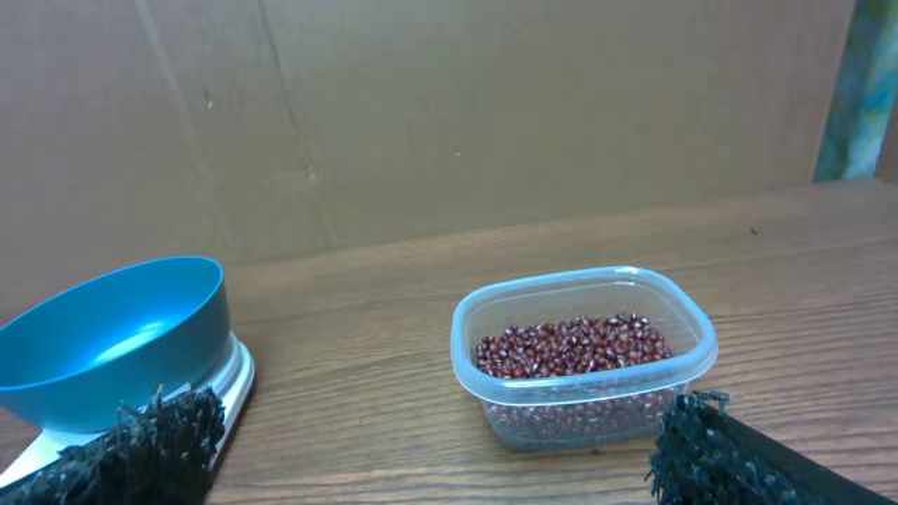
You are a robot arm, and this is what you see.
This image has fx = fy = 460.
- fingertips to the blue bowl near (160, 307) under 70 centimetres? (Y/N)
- Y
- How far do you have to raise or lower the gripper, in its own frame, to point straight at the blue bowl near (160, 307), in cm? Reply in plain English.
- In the gripper's frame, the vertical correction needed to align with the blue bowl near (160, 307) is 15.3 centimetres down.
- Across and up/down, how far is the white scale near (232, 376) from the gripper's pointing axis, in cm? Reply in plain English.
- To center the white scale near (232, 376) on the tool axis, the gripper moves 17.5 centimetres left and 17.7 centimetres down.
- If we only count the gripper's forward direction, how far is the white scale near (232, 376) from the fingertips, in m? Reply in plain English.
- Counting only the direction the gripper points, the white scale near (232, 376) is ahead of the jaw tips by 0.221 metres.
